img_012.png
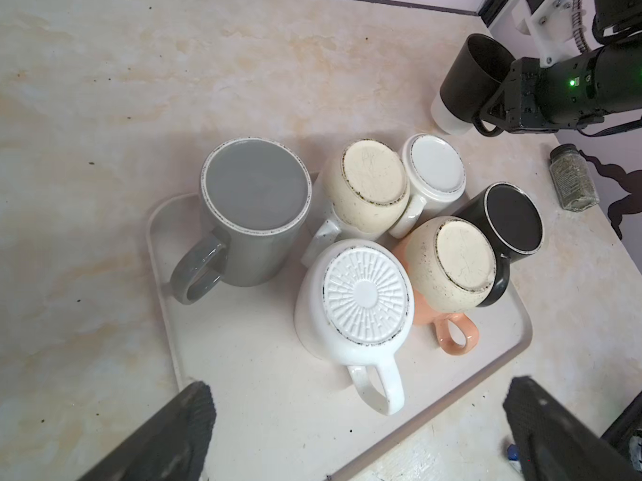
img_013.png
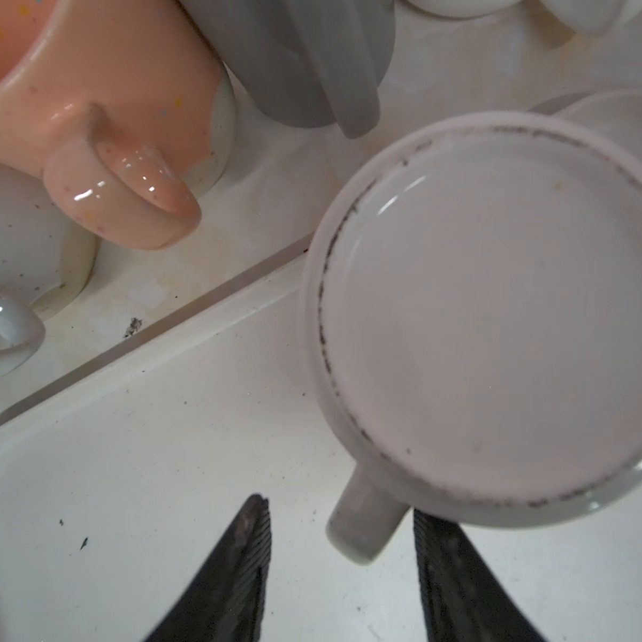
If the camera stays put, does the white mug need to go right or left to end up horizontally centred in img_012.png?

left

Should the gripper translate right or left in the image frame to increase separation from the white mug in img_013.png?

left

